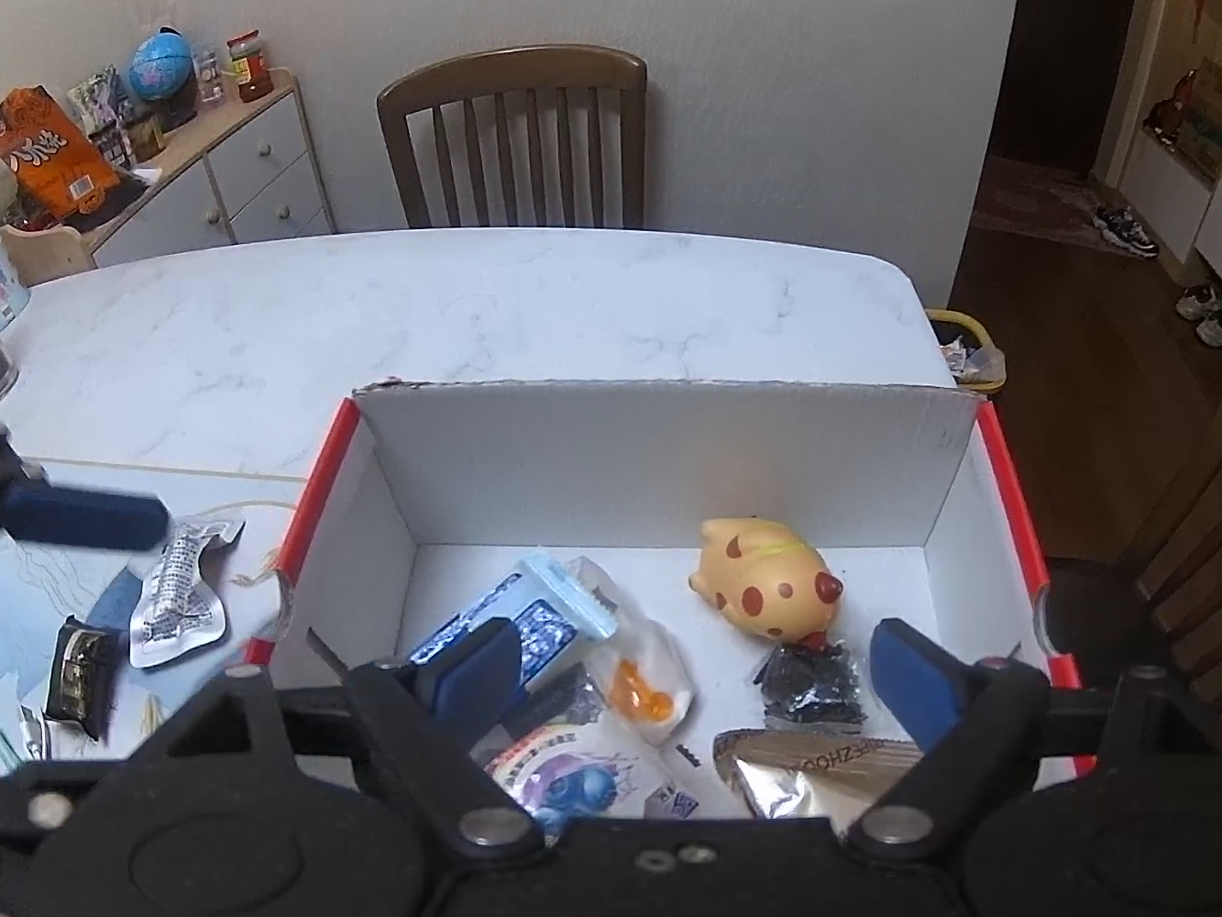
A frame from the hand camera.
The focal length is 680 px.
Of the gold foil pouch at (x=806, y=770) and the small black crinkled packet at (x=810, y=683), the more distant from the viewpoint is the small black crinkled packet.
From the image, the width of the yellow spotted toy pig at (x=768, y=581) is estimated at 0.050 metres.
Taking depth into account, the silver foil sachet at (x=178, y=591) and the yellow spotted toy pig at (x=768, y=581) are 0.323 metres apart.
